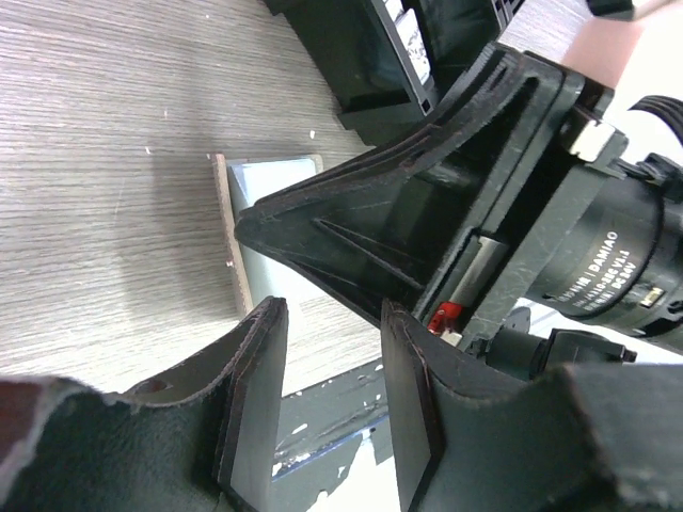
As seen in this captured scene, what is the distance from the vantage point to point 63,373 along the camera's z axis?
211 millimetres

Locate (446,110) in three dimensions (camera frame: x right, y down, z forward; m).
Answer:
(0.037, -0.053, 0.149)

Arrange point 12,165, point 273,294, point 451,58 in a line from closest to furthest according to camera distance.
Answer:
1. point 12,165
2. point 273,294
3. point 451,58

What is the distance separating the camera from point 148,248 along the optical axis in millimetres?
231

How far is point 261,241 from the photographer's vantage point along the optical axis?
0.17 meters

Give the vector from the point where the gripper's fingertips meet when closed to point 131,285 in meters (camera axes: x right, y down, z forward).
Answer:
(-0.112, -0.003, 0.079)

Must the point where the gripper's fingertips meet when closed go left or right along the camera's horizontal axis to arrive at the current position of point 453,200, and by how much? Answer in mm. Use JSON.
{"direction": "right", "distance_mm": 40}

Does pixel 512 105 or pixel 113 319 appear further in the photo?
pixel 113 319

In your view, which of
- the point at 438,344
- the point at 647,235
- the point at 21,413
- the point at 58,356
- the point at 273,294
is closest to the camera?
the point at 21,413

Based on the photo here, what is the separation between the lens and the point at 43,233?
198 mm

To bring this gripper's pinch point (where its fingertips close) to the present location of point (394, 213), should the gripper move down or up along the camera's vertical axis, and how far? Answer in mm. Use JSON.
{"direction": "up", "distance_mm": 34}

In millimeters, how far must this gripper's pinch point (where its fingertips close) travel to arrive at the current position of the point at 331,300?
180

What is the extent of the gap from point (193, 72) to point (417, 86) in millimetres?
129

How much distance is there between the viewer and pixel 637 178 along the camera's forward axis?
143 mm

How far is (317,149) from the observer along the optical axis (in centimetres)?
30.0

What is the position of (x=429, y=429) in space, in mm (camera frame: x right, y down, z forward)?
(15, 29, 71)

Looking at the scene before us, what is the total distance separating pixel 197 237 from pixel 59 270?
2.85 inches

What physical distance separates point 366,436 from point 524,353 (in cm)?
20.1

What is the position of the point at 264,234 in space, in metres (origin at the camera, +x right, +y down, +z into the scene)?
(-0.031, -0.010, 0.165)

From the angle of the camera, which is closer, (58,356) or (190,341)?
(58,356)

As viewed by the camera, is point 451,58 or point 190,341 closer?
point 190,341

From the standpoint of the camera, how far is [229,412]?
2.77 inches

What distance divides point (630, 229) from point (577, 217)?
0.03 meters

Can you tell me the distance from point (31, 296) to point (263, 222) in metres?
0.13

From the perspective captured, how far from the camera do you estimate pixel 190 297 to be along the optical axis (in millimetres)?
251

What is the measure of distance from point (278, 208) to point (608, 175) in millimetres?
107

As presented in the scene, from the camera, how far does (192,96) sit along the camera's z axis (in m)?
0.24
